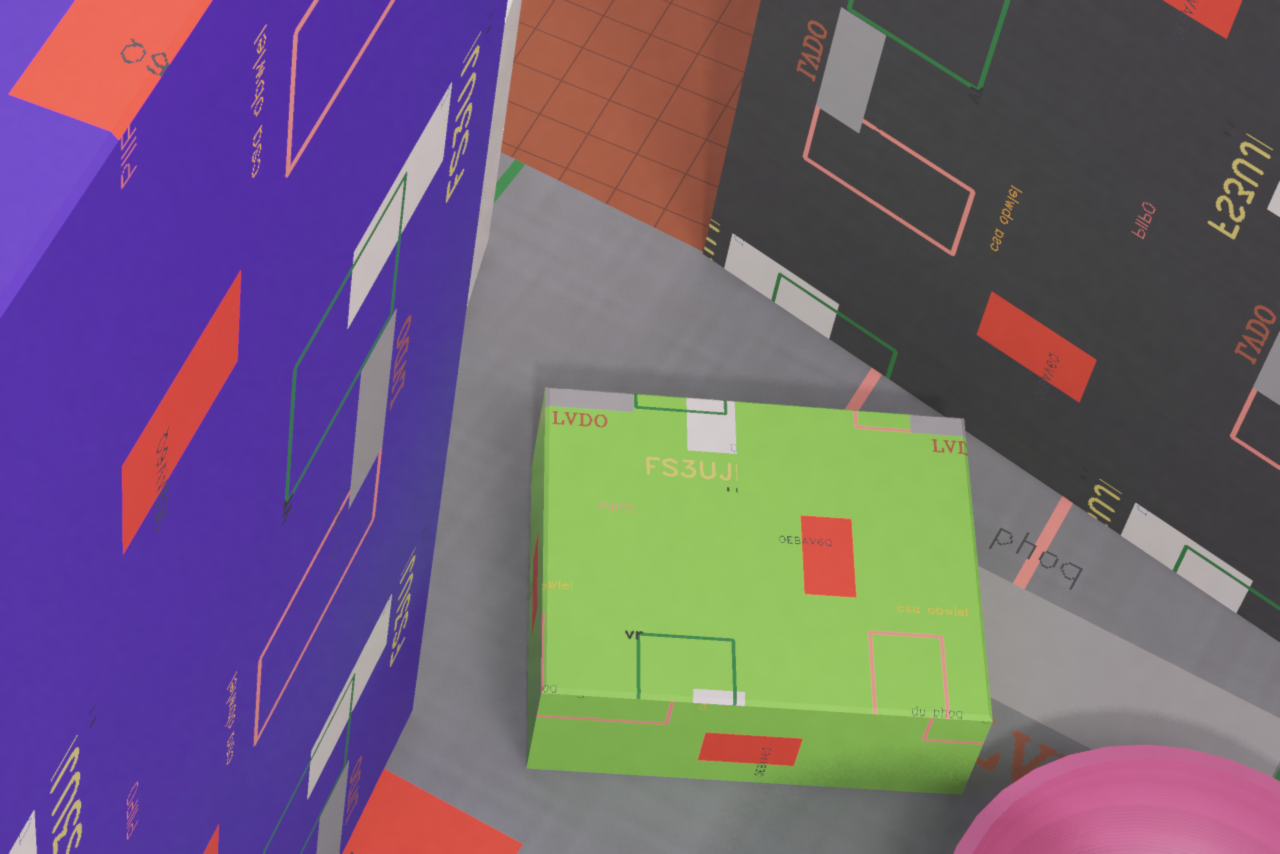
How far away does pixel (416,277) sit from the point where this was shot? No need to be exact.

Roughly 16 inches from the viewpoint.

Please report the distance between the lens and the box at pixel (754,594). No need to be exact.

Maybe 22 inches.

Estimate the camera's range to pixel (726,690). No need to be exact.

Depth: 21 inches.

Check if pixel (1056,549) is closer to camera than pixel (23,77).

no

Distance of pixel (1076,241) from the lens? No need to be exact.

Close to 22 inches.

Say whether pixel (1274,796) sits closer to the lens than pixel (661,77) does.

yes

